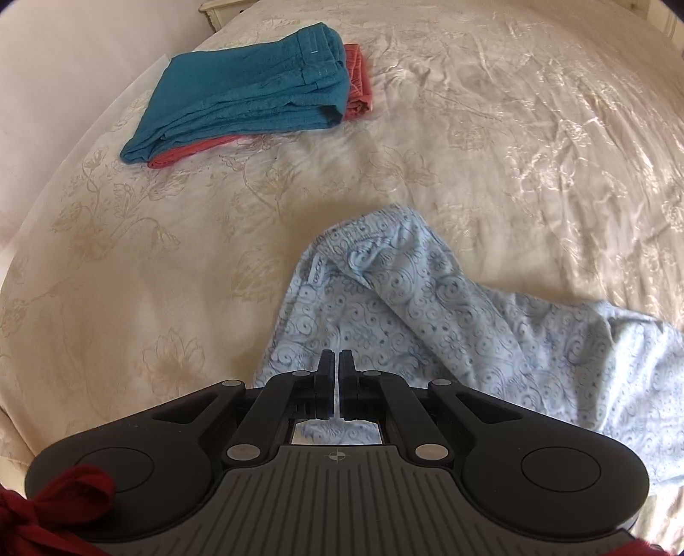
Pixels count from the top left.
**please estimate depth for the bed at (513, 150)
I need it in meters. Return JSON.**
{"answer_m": 0.30}

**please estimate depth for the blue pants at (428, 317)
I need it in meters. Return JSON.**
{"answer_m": 0.22}

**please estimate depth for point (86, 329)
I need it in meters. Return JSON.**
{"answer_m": 0.27}

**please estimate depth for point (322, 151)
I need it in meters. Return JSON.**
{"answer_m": 0.33}

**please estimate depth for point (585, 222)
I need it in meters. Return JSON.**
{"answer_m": 0.26}

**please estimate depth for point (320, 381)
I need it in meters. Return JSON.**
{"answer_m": 0.10}

